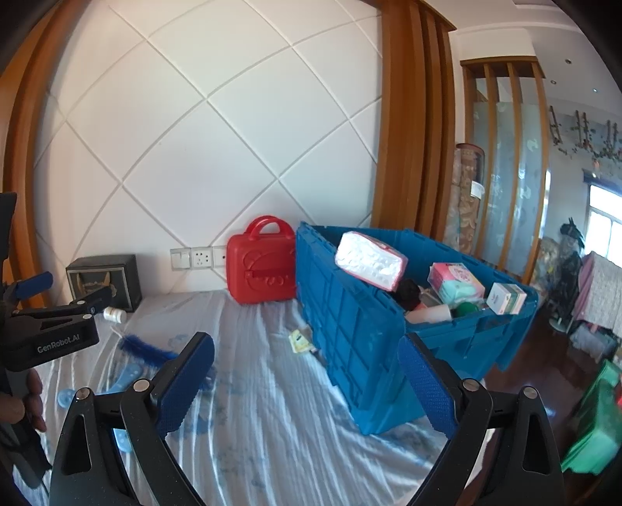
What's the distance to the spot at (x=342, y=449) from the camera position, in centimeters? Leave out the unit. 34.4
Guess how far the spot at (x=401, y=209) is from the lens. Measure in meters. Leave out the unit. 1.011
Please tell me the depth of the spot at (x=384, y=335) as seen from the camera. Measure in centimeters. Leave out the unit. 25.5
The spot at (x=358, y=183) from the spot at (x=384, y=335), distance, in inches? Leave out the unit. 35.5
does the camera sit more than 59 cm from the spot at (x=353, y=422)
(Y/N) N
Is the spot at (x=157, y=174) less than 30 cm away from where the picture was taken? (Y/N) N
